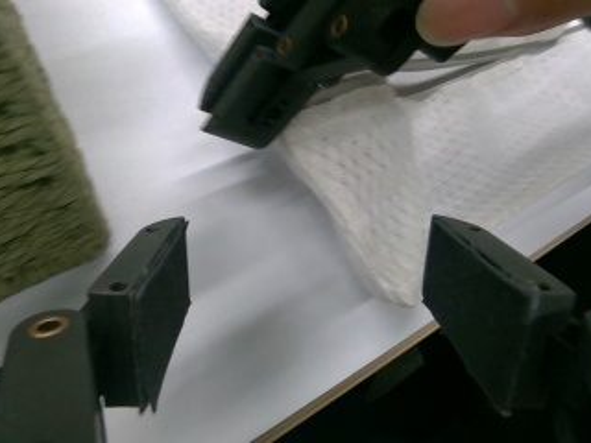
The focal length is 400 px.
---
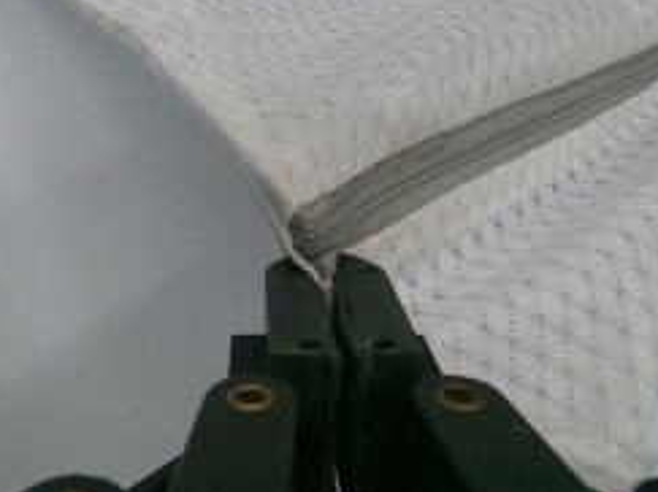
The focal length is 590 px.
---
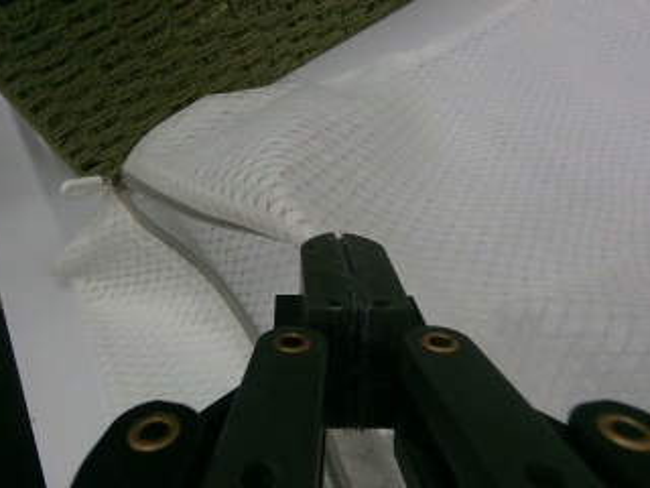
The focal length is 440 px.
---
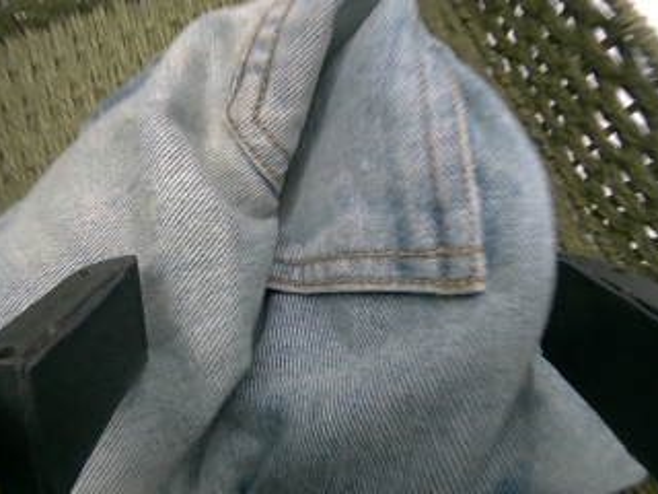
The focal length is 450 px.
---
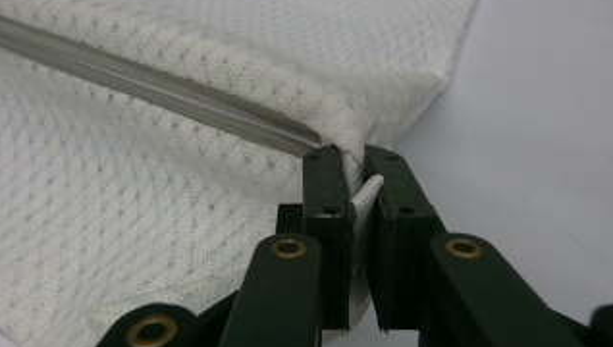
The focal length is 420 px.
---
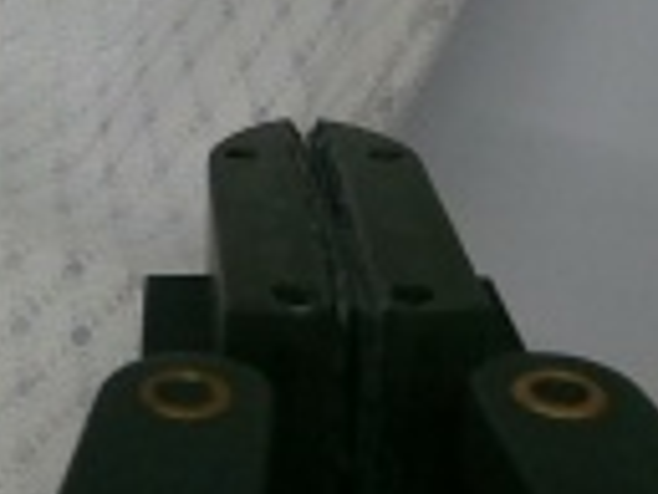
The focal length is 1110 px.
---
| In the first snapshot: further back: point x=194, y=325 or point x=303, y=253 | Point x=303, y=253. |
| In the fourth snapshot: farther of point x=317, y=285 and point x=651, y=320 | Point x=317, y=285. |
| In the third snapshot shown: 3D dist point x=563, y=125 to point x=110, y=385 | 29.9 cm. |
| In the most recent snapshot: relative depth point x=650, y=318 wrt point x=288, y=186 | 3.4 cm. |
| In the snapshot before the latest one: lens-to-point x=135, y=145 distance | 16.1 cm. |
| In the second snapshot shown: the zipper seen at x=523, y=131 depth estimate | 18.9 cm. |
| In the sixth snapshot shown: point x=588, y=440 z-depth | 6.9 cm. |
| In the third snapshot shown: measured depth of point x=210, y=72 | 29.6 cm. |
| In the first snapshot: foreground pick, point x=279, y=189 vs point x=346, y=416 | Point x=346, y=416. |
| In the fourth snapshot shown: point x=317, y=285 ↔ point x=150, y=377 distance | 4.2 cm. |
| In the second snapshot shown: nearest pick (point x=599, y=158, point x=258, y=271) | Point x=258, y=271. |
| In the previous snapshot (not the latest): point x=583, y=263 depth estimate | 14.9 cm. |
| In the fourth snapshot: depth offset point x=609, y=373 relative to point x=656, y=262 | -8.6 cm. |
